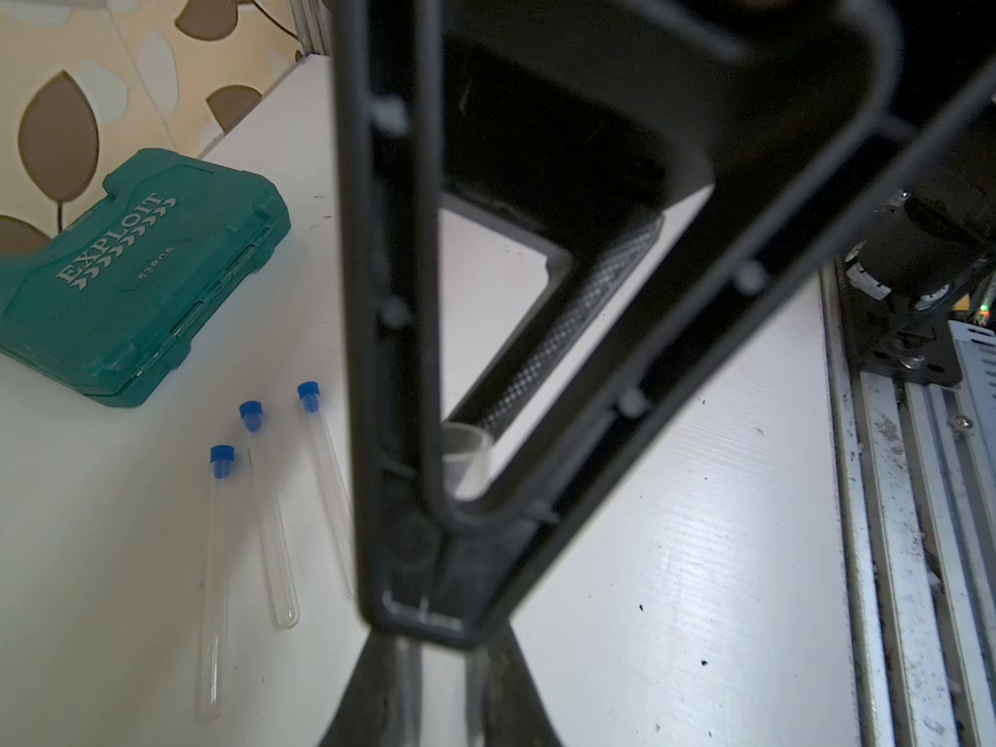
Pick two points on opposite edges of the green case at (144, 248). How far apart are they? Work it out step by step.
True span ≈ 23.9 cm
Edges: (31, 367), (224, 166)
Apparent span = √((224 − 31)² + (367 − 166)²) = 279 px
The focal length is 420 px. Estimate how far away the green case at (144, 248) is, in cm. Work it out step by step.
Depth = focal length × true span / apparent span = 420 × 23.9 / 279 = 36.0 cm
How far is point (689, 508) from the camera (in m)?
0.289
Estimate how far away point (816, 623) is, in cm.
25.3
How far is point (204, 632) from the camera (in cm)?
26.8
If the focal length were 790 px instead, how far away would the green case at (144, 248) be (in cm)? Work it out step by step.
Depth = focal length × true span / apparent span = 790 × 23.9 / 279 = 67.7 cm
